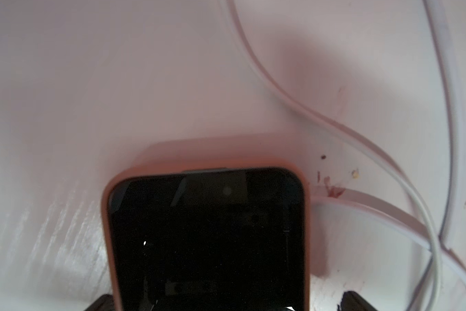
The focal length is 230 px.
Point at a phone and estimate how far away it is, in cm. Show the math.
Location: (206, 232)
Endpoints: (110, 271), (308, 270)
Span in pixels = √((308 - 110)² + (271 - 270)²) = 198 px
Real span ≈ 7.5 cm
Distance from the camera = focal length · real span / span in pixels = 230 · 7.5 / 198 = 8.7 cm
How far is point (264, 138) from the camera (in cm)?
9.3
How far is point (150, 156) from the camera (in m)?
0.09
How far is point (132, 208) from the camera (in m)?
0.08
